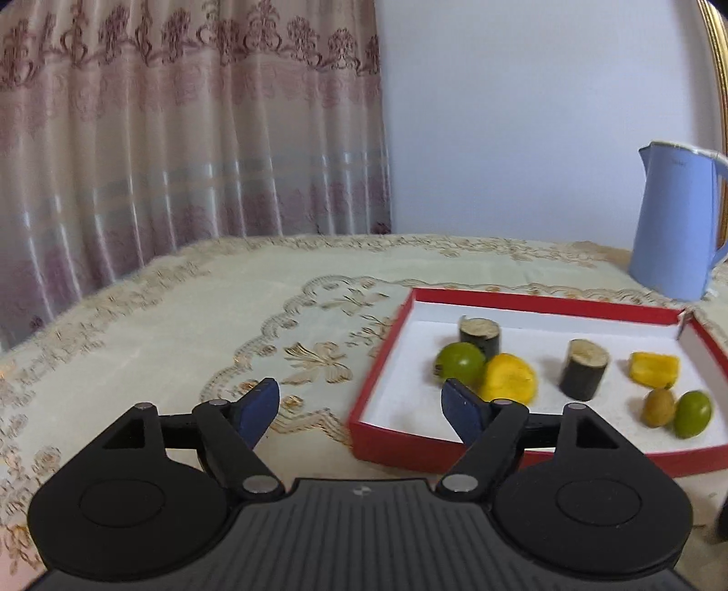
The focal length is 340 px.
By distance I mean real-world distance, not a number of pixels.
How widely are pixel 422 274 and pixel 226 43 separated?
94.7cm

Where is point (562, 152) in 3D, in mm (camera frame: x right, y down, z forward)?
(674, -503, 924)

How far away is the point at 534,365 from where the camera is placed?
0.844 feet

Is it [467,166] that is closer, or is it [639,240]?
[639,240]

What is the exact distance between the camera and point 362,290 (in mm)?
429

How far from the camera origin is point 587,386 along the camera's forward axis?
0.669 feet

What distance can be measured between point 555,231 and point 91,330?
129.9 cm

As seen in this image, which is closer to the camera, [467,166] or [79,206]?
[79,206]

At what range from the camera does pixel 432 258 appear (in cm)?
51.8

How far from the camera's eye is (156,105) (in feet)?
2.230

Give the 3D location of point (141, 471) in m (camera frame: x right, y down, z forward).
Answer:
(-0.047, 0.036, 0.055)

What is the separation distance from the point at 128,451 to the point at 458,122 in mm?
1307

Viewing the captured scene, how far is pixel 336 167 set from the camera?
1199 millimetres

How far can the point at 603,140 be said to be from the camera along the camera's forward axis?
0.810 meters

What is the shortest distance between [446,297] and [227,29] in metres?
1.057

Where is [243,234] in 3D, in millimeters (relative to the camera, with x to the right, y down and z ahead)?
(-370, -212, 1009)

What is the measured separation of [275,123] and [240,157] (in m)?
0.149

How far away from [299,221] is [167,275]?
1.907 feet

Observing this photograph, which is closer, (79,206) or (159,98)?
(79,206)

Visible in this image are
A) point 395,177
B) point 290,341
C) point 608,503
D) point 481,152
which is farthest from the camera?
point 395,177

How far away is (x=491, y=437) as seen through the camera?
77 mm

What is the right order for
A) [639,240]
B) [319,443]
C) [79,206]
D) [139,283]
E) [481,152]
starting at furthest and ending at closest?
[481,152], [79,206], [139,283], [639,240], [319,443]

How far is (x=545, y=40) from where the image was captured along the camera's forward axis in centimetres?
75.2
